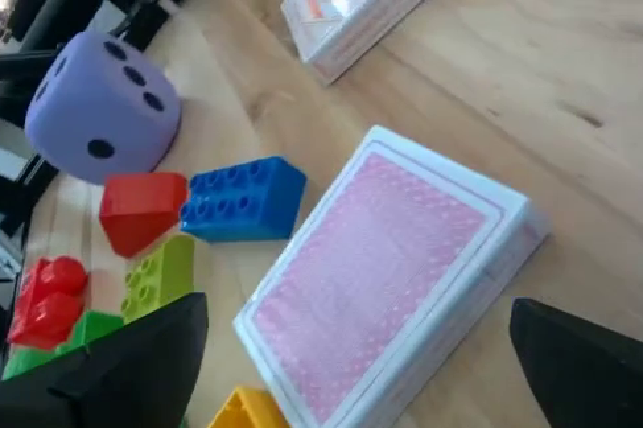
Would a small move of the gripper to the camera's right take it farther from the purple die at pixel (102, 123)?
Yes
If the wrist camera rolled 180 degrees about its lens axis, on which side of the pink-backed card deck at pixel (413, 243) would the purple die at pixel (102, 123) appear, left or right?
Right
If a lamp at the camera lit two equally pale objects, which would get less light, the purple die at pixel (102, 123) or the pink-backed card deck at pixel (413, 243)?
The purple die
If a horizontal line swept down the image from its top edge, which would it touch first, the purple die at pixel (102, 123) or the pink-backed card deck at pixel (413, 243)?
The purple die
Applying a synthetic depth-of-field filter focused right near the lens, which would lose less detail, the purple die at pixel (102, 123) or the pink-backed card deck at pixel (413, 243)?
The pink-backed card deck
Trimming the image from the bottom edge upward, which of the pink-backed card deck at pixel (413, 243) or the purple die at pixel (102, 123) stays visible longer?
The purple die
